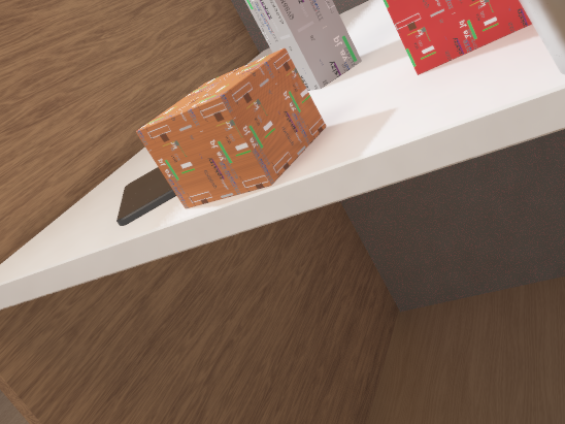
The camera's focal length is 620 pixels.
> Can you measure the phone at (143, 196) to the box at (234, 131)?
~21.5 centimeters
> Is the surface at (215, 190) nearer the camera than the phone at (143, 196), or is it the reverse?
The surface at (215, 190), it seems.
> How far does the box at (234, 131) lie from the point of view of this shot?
The camera is 49.2 centimeters from the box at (234, 131).
